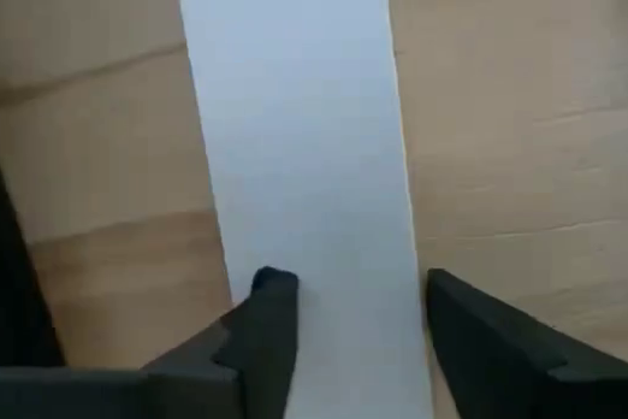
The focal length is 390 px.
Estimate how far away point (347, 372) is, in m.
0.11
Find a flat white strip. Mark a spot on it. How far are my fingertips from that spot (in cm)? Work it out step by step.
Where the fingertips would meet: pixel (360, 288), depth ≈ 11.0 cm
Flat white strip: pixel (296, 157), depth ≈ 10.2 cm
Forward = object depth − fingertip depth = 10.2 − 11.0 = -0.8 cm
Right of the fingertips ≈ -1.7 cm
Down from the fingertips ≈ -3.5 cm
Straight-line distance = √(forward² + right² + down²) = √((-0.8)² + (-1.7)² + (-3.5)²) = 4.0 cm
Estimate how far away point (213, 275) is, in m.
0.11
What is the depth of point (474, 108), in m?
0.10
